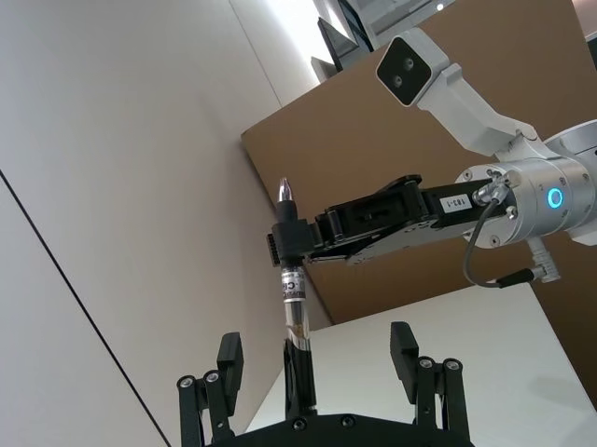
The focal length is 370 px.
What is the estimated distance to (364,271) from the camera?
2.902 ft

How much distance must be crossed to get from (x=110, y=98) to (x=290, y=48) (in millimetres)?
938

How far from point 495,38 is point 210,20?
0.760 m

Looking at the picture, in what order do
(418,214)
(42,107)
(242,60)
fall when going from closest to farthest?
(418,214)
(42,107)
(242,60)

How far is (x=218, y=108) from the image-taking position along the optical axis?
915mm

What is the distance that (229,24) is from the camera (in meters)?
1.141

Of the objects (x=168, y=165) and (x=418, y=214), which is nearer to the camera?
(x=418, y=214)

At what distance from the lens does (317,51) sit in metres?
1.697

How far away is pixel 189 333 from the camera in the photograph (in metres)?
0.602

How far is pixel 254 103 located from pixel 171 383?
2.657ft

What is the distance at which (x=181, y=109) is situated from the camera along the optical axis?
779mm

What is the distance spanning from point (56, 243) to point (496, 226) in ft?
1.649

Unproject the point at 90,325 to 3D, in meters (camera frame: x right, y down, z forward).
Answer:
(-0.271, 0.139, 0.472)

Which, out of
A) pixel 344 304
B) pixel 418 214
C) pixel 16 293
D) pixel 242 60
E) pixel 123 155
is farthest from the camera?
pixel 242 60

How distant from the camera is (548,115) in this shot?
67.0 centimetres

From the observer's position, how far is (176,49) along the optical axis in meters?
0.840

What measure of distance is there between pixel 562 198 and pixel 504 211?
4.5cm

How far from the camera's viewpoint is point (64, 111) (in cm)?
53.6

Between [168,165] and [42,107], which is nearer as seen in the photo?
[42,107]

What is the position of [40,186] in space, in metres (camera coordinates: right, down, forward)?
(-0.339, -0.041, 0.475)

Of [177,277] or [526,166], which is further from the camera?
[177,277]

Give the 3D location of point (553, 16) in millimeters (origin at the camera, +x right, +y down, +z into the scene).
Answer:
(436, -348, 627)

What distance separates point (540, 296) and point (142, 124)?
2.851 ft
